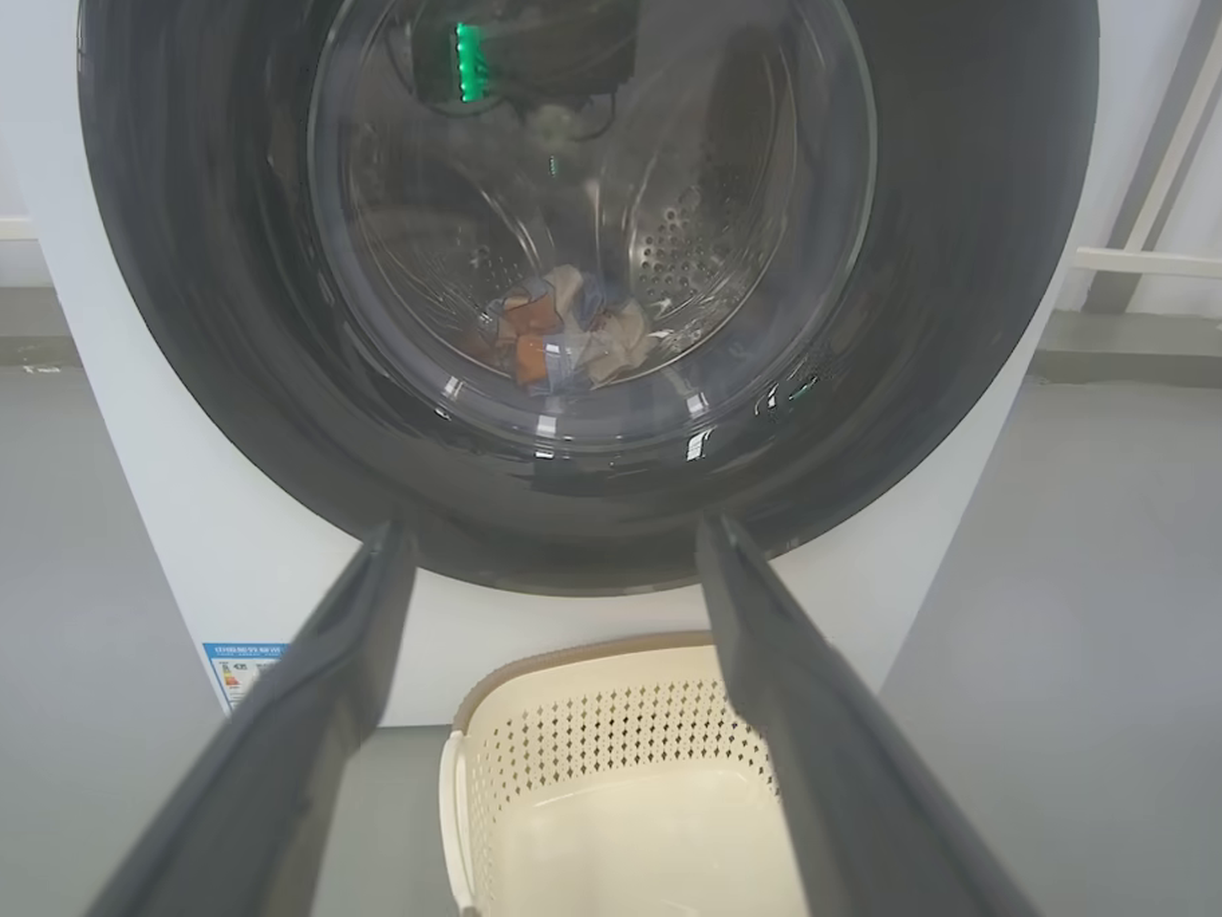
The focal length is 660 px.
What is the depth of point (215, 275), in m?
0.34
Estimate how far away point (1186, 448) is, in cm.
113.5
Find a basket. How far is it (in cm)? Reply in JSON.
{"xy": [607, 784], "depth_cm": 57.5}
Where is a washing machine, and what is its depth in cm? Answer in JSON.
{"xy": [446, 137], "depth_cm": 34.5}
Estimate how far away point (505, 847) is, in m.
0.52
